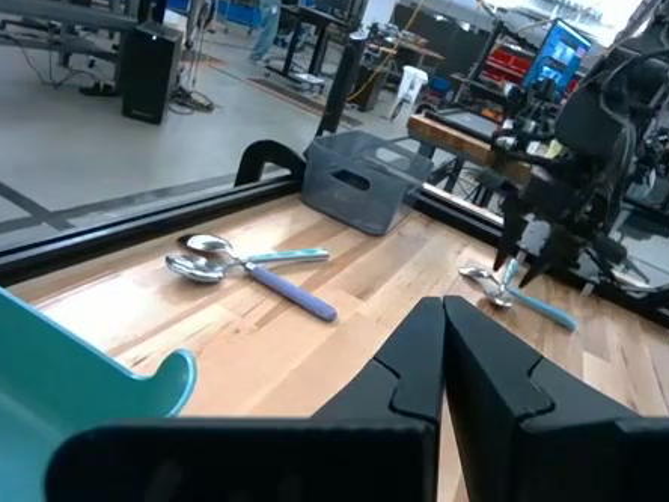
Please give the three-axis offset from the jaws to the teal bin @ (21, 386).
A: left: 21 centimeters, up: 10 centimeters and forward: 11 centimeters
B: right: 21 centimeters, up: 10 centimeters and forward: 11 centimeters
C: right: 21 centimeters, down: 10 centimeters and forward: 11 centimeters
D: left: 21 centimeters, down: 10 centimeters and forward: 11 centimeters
D
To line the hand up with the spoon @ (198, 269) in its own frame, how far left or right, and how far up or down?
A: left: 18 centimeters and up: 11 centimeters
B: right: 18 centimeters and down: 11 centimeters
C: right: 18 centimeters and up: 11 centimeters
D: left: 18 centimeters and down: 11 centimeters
D
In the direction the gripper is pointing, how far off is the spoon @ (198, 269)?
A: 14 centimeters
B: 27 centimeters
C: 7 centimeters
B
